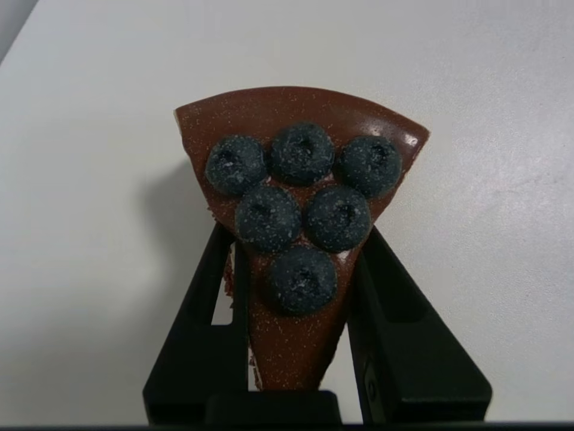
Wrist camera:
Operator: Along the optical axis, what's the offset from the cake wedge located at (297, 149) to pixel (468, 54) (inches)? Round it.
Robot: 3 inches
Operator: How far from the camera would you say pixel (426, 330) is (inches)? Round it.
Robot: 3 inches
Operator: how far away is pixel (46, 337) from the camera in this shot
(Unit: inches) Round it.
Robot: 6 inches
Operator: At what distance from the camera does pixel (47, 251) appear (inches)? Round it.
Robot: 6 inches
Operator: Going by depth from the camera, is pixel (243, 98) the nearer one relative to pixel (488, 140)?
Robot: Yep
